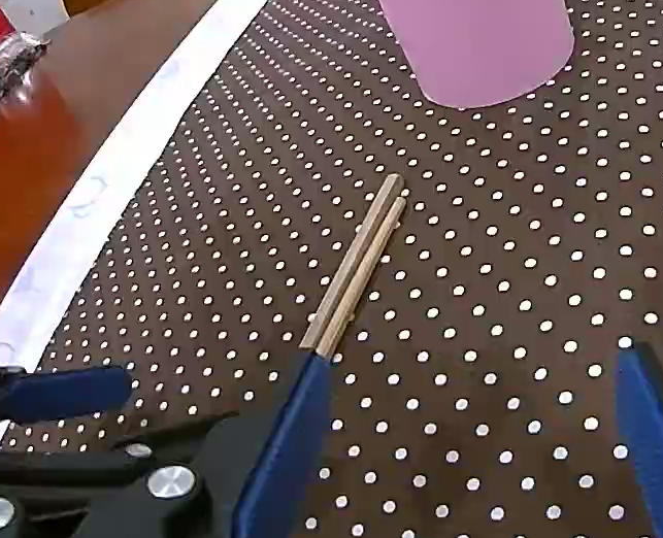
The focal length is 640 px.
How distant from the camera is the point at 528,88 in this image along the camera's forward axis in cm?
26.1

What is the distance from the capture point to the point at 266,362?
235 mm

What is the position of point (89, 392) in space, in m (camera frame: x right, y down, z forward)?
(-0.096, 0.049, 0.233)

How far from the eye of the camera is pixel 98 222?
0.369 metres

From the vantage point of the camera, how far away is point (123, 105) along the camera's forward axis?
1.581ft

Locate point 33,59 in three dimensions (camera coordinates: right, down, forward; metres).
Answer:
(-0.450, -0.284, 0.827)

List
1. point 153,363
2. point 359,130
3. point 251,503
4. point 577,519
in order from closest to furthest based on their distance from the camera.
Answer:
point 251,503 → point 577,519 → point 153,363 → point 359,130

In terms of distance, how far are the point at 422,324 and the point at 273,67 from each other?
0.242 m

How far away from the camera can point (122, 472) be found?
13.4 centimetres

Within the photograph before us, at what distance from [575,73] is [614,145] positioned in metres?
0.054

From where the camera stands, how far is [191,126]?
0.394 meters

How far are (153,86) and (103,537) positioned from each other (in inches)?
17.34

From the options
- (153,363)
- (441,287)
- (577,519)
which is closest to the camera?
(577,519)

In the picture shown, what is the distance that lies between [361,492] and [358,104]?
201 millimetres

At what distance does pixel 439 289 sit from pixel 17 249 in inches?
12.85

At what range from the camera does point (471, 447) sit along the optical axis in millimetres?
177

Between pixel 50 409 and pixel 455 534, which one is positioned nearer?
pixel 455 534

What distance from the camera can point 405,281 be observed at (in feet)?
0.749

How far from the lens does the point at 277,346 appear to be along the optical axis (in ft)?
0.780

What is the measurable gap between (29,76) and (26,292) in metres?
0.523

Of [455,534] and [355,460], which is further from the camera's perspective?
[355,460]

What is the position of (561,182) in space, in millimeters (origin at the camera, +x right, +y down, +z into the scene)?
(84, -31, 222)

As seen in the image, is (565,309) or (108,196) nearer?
(565,309)
